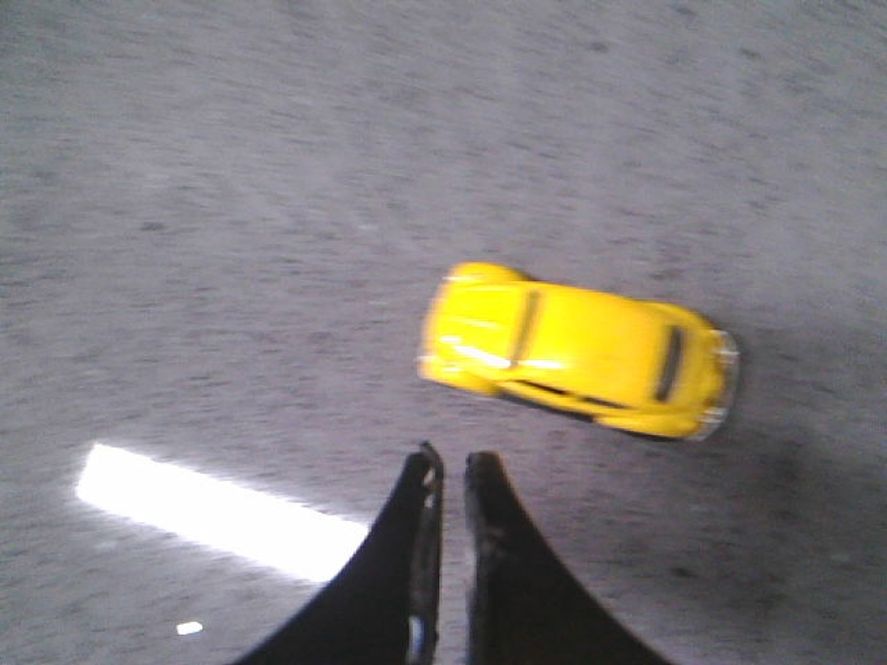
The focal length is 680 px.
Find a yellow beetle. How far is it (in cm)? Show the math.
Pixel: (642, 366)
Endpoints: (427, 317), (731, 386)
Size in the image = sqrt((731 - 427)^2 + (386 - 317)^2) = 312 px
Actual size ≈ 11.1 cm
Depth = focal length * actual size / size in the image = 680 * 11.1 / 312 = 24.2 cm
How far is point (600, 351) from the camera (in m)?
0.225
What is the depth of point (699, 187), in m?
0.268
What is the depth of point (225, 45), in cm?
31.9
